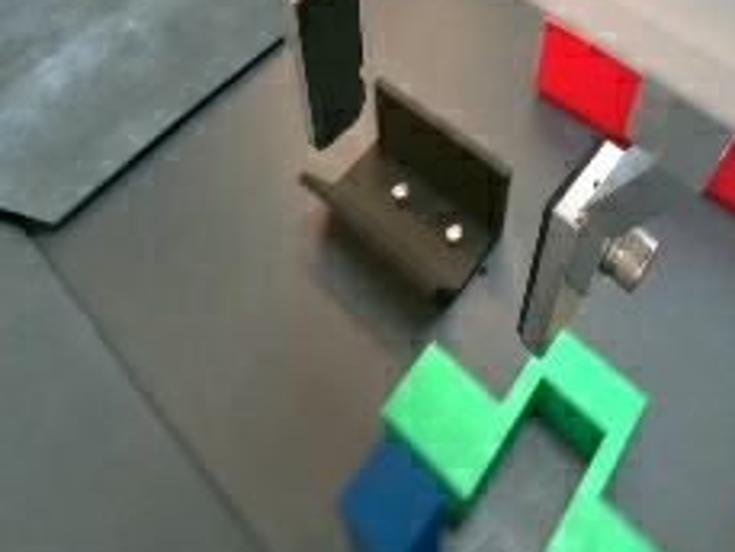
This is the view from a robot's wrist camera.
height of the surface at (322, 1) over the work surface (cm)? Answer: 20.4 cm
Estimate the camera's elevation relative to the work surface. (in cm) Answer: 28.5 cm
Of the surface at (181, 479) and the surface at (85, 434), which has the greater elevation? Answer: the surface at (85, 434)
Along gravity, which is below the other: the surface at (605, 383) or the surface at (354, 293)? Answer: the surface at (354, 293)
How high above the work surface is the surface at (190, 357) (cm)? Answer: 0.0 cm
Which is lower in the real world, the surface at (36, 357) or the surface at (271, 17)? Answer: the surface at (271, 17)
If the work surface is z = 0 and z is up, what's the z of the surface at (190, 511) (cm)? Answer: 2.3 cm
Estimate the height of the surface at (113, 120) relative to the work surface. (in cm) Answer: 2.4 cm
